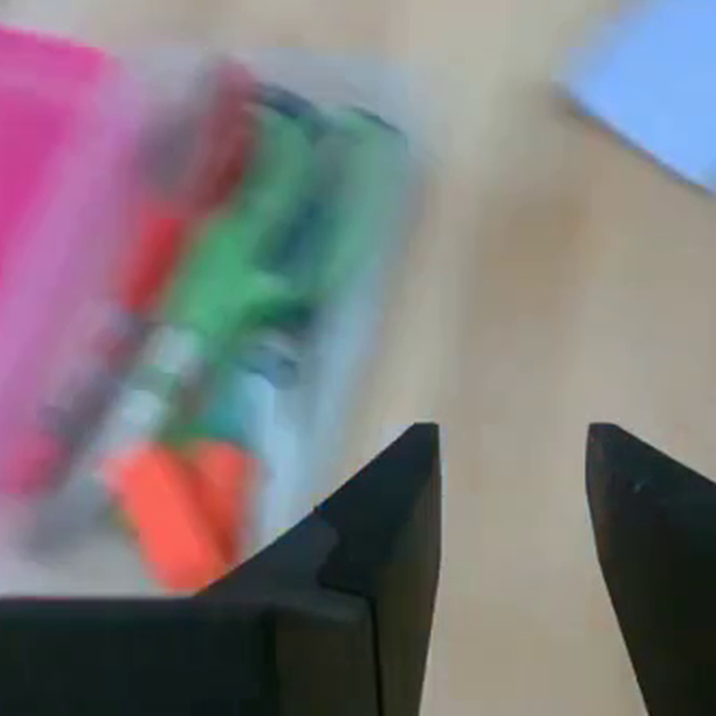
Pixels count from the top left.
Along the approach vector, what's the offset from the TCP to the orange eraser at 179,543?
86 mm
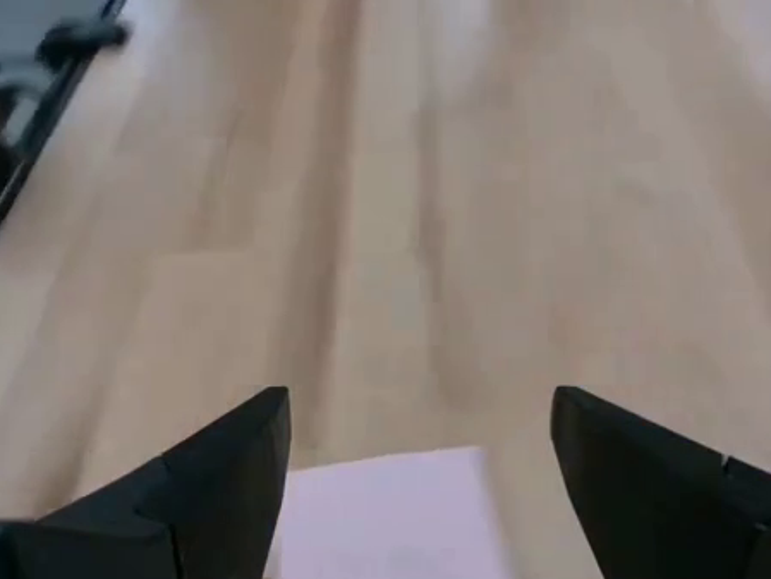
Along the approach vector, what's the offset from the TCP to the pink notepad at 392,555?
46 mm
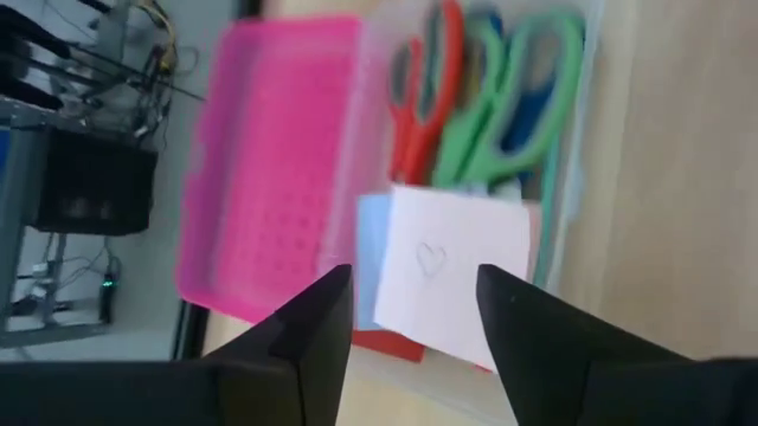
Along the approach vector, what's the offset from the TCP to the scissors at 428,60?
125 mm
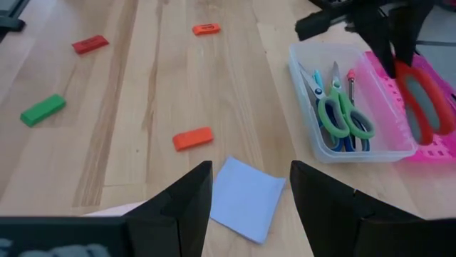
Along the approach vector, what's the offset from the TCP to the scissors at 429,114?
119 mm
